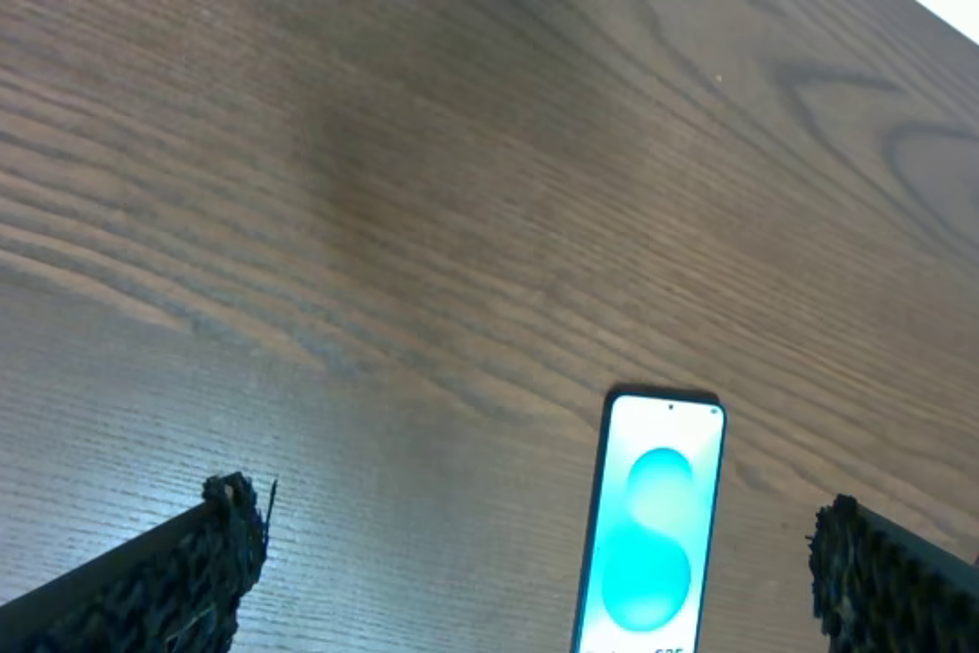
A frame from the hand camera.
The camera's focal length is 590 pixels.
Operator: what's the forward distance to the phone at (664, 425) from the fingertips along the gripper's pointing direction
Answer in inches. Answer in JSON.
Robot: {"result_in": 8}
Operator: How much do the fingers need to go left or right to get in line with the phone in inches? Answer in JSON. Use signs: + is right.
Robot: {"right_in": 3}
